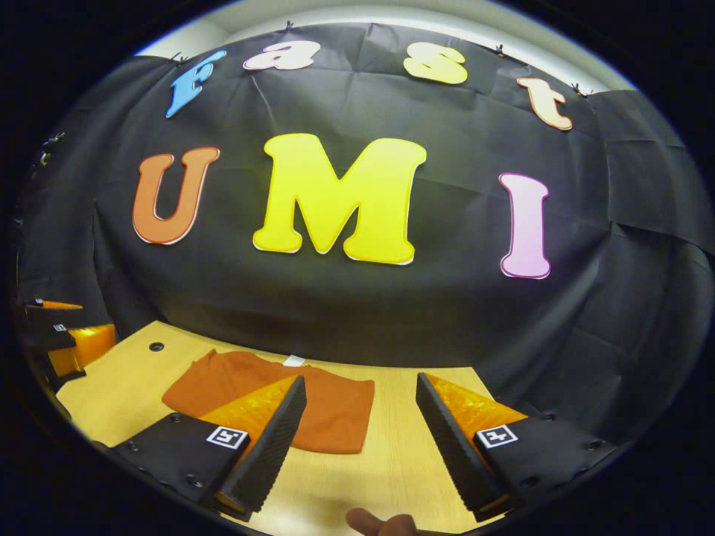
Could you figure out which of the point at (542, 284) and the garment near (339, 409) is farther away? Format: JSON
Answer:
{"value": "point at (542, 284)"}
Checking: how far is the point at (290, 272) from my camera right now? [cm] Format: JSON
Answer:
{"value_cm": 55.0}
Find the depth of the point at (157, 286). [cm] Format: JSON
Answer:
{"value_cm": 54.2}
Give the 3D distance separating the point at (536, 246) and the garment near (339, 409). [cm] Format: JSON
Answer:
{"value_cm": 70.7}
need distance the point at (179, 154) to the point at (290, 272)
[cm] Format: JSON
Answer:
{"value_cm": 53.7}
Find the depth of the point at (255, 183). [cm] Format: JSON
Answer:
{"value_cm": 51.5}
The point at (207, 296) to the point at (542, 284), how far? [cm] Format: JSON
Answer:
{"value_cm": 97.8}
